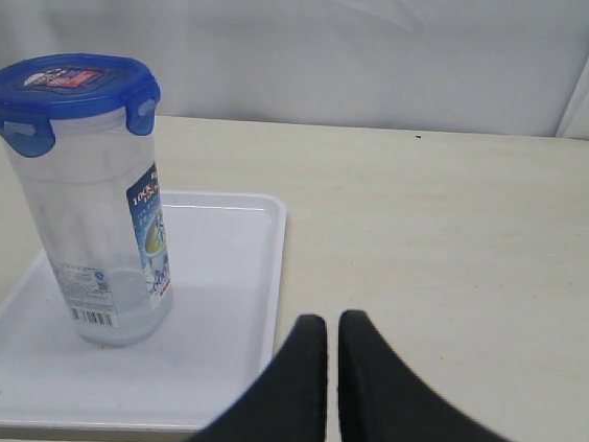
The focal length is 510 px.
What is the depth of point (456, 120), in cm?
68.8
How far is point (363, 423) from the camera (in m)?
0.07
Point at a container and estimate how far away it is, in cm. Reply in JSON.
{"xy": [73, 115], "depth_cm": 25.9}
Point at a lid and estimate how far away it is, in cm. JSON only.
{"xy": [31, 93], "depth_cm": 26.3}
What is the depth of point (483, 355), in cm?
36.1
